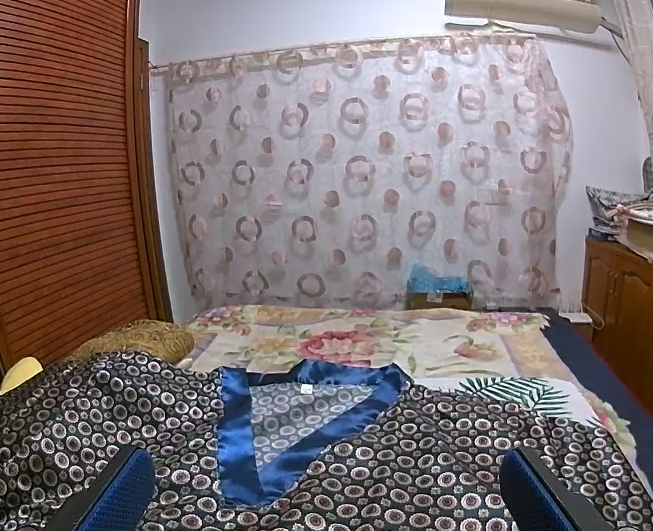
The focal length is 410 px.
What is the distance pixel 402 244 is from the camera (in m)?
2.092

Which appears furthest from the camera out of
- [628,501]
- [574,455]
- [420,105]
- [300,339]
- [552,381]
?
[420,105]

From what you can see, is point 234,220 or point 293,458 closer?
point 293,458

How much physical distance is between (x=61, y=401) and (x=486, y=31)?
229.6 cm

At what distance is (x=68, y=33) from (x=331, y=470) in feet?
4.068

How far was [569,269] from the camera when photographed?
6.539 feet

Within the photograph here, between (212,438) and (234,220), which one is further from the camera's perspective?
(234,220)

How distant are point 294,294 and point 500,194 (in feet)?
3.927

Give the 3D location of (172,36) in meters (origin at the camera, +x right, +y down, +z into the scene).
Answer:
(-0.889, -1.396, 2.074)

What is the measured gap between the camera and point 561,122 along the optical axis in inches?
72.73

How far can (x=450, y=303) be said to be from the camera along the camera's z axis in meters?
1.842

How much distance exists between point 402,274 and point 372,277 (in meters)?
0.152

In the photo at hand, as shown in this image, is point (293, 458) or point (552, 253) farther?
point (552, 253)

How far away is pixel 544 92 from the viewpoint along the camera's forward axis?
1.831 m

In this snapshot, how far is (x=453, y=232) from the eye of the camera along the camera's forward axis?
2.045 m

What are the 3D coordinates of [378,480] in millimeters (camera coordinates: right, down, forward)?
(39, 156, 274)

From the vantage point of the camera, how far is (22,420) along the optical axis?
0.276 meters

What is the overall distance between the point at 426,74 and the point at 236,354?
1.652 m

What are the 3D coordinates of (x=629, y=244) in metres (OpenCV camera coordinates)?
(1.397, -0.161, 1.560)

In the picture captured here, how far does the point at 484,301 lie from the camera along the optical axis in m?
2.052

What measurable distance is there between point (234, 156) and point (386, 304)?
112.2 cm

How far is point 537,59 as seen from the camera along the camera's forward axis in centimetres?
179.7

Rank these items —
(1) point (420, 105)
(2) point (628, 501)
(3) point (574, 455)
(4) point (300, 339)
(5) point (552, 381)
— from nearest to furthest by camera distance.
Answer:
1. (2) point (628, 501)
2. (3) point (574, 455)
3. (5) point (552, 381)
4. (4) point (300, 339)
5. (1) point (420, 105)
